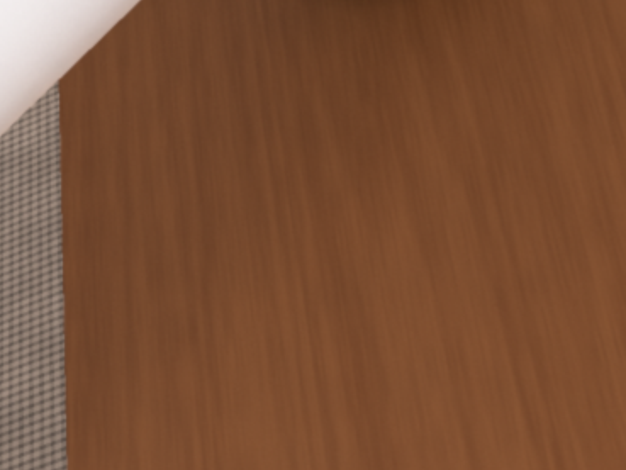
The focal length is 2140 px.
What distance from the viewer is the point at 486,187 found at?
0.642 meters

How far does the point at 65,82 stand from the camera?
2.500 ft

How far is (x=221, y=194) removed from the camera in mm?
689

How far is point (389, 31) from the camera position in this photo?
706mm

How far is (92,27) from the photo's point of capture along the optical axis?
34.2cm
